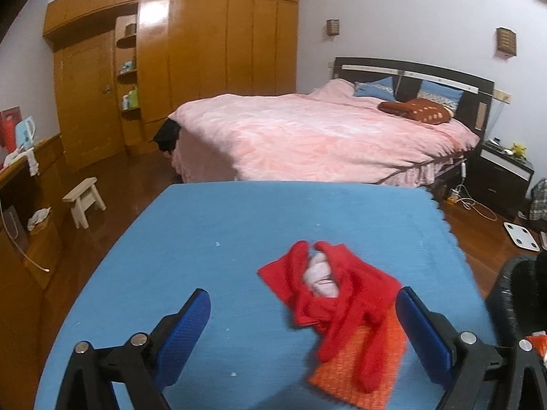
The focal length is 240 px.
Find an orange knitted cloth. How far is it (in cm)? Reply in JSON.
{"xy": [344, 379], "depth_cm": 16.0}
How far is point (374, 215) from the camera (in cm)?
39.9
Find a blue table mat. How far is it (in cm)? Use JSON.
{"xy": [234, 237], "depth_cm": 33.8}
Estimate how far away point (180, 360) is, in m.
0.071
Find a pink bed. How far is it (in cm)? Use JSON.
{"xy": [322, 134], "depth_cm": 72.1}
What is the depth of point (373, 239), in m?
0.344
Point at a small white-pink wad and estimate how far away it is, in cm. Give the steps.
Position in the image: (320, 279)
Edge pixels: (305, 283), (331, 273)
Size in pixels = √((331 - 305)² + (283 - 273)²) = 28 px
Physical size ≈ 3.0 cm
Distance from the camera = focal length · physical size / size in pixels = 240 · 3.0 / 28 = 25.7 cm
